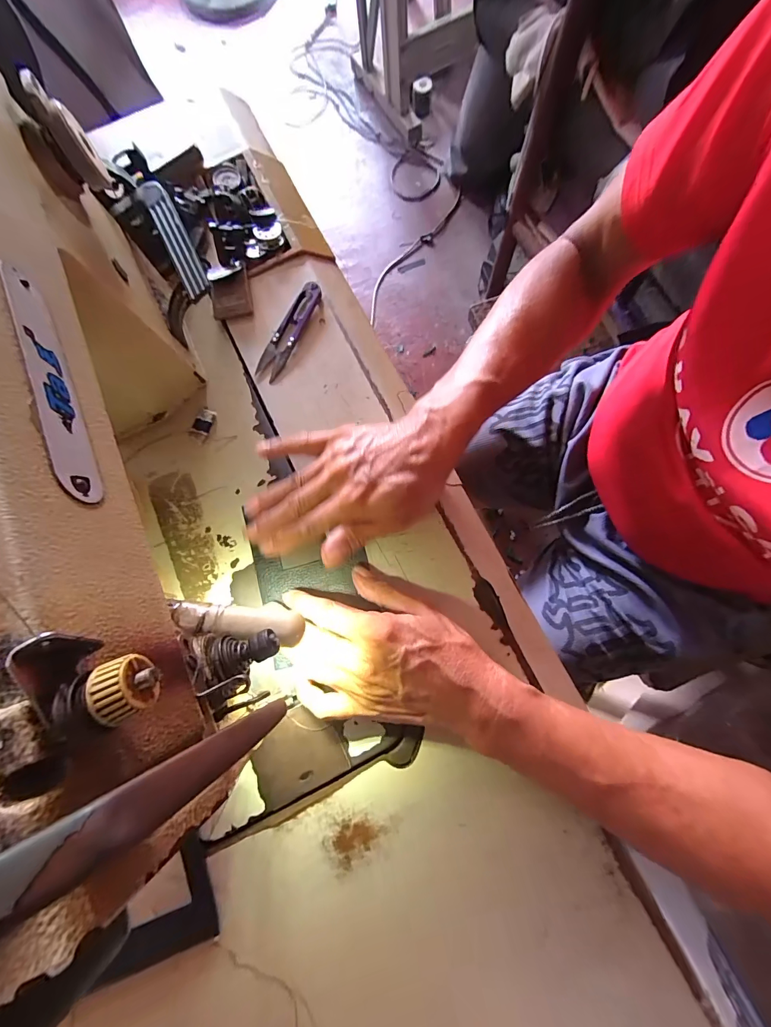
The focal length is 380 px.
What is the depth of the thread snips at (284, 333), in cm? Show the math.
Opposite edges: (314, 282), (259, 378)
Real size ≈ 10.1 cm
Size in pixels = √((314 - 259)² + (378 - 282)²) = 111 px
Distance from the camera = focal length · real size / size in pixels = 380 · 10.1 / 111 = 34.6 cm
